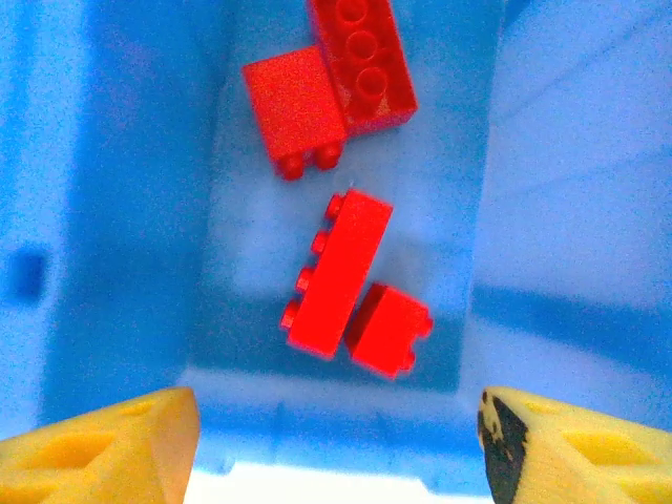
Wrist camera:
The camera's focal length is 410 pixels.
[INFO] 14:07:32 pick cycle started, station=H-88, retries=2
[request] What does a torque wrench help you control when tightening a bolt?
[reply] How much turning force is applied
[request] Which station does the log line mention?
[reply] The log line gives the station as H-88.
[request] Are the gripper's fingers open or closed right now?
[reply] The gripper is open, with its two fingers held wide apart.
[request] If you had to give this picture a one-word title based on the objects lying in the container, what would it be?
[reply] Bricks
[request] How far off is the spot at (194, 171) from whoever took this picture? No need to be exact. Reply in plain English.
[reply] The z-distance from the camera to the spot at (194, 171) is 6 inches.
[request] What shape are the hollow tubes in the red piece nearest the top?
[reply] Round, like rings
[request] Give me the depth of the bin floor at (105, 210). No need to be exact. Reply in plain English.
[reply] The distance from the camera to the bin floor at (105, 210) is 4 inches.
